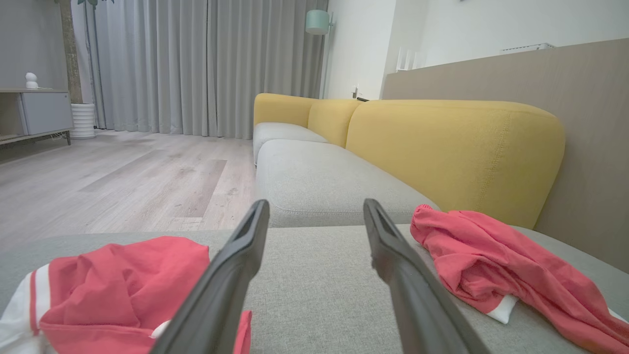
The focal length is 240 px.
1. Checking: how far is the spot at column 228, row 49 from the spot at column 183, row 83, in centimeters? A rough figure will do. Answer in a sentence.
A straight line from the spot at column 228, row 49 to the spot at column 183, row 83 would be 73 cm long.
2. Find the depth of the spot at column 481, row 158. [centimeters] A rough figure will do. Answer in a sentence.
From the viewpoint of this photo, the spot at column 481, row 158 is 70 cm away.
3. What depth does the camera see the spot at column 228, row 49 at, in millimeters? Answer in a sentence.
The spot at column 228, row 49 sits 3079 mm from the camera.
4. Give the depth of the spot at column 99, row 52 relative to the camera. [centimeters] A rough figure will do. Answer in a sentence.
From the lens, the spot at column 99, row 52 is about 273 cm away.
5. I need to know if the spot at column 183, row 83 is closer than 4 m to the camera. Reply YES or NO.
YES
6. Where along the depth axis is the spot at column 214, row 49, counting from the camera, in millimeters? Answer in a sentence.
The estimated depth of the spot at column 214, row 49 from the camera is 3038 mm.
